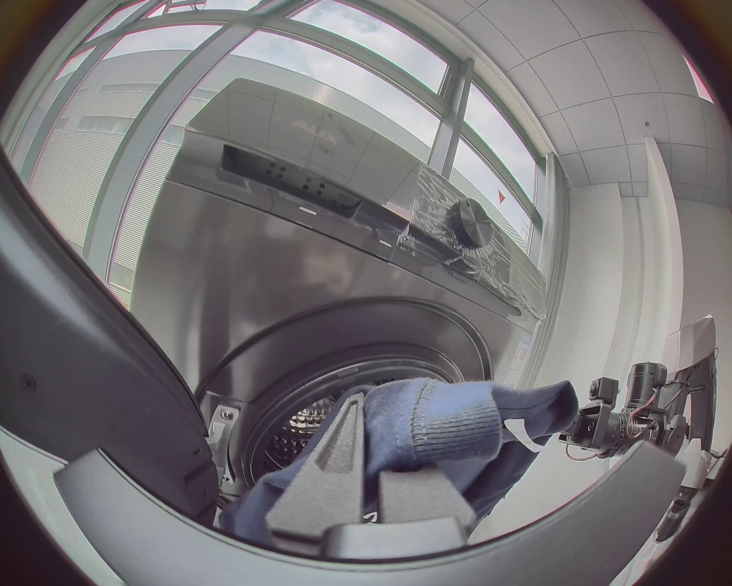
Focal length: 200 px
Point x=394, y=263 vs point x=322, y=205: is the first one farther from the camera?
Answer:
Yes.
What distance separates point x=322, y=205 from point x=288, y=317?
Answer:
3.8 in.
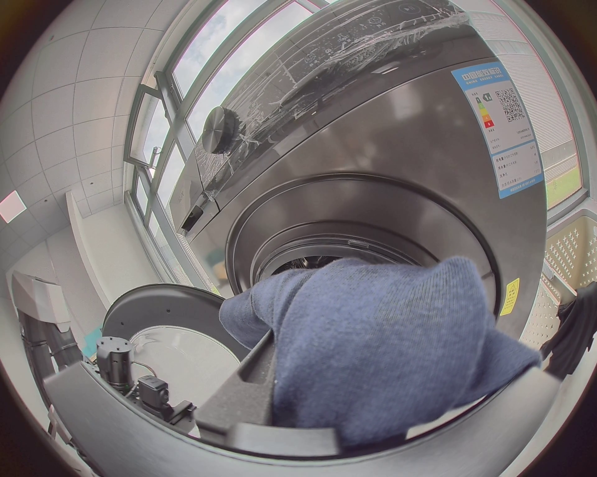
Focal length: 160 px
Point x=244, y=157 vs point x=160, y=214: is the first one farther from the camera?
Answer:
No.
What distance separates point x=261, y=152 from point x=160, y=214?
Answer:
116.7 in.
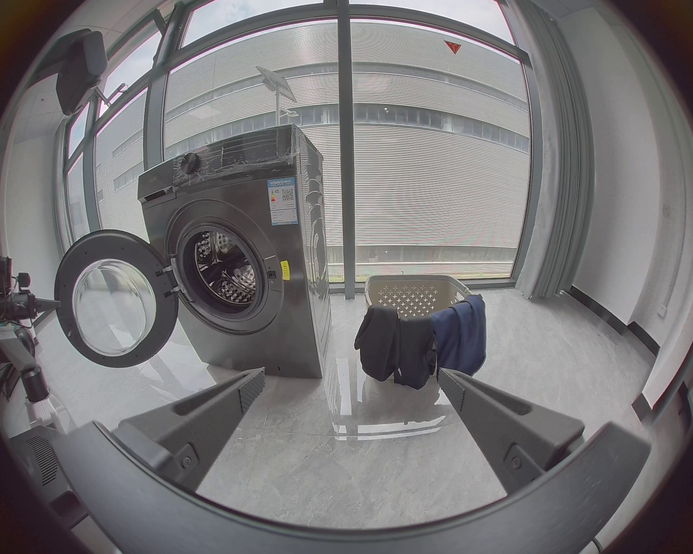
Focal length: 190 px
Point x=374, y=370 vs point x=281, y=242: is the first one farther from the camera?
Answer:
Yes.
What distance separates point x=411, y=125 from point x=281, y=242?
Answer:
44.5 in.
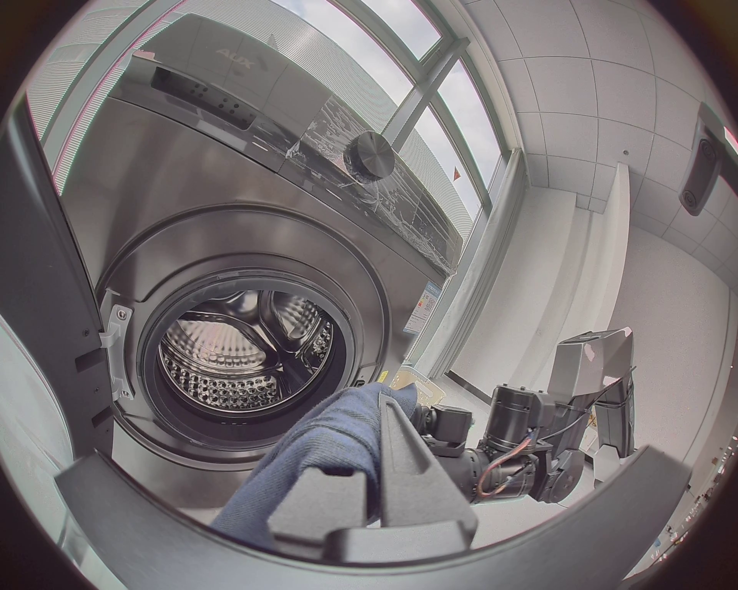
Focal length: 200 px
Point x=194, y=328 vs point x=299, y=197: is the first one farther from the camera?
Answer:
Yes.
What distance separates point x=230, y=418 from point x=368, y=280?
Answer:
14.3 in.
